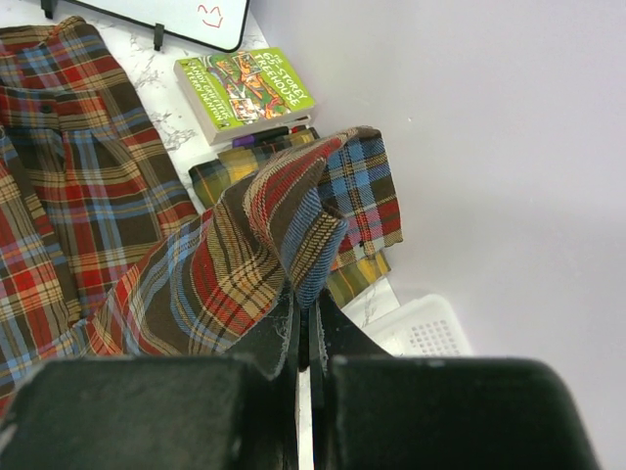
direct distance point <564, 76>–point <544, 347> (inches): 13.3
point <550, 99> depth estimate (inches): 15.8
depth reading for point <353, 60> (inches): 23.0
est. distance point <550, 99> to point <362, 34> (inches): 11.0
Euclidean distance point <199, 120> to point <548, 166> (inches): 19.1
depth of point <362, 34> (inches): 21.9
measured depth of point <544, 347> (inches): 19.9
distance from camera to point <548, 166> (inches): 16.7
